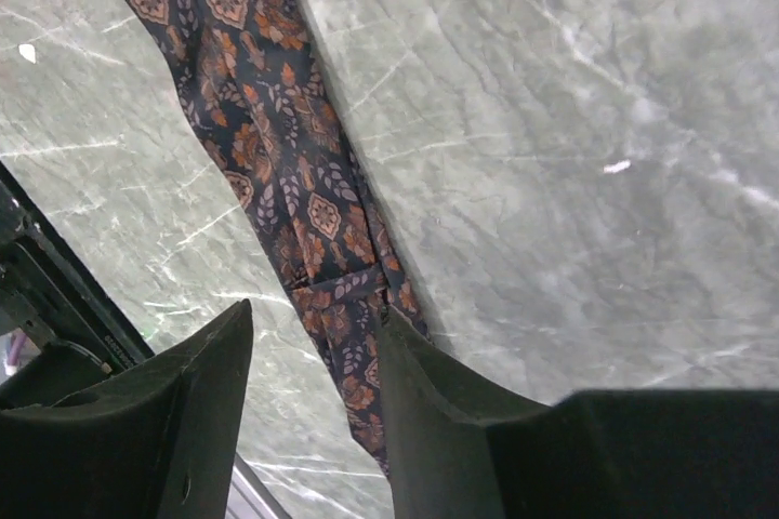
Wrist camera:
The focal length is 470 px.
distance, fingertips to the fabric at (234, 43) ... 4.3 in.
